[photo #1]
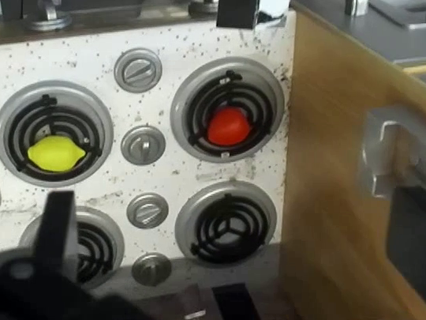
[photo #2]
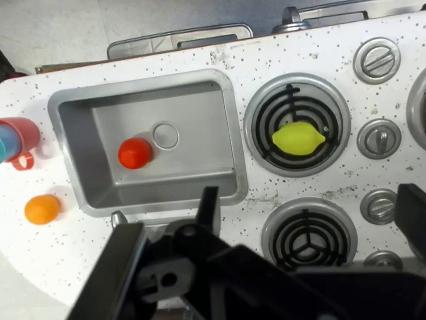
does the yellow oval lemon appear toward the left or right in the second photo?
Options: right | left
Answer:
right
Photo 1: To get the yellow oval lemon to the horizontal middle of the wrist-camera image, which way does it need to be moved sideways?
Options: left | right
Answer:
right
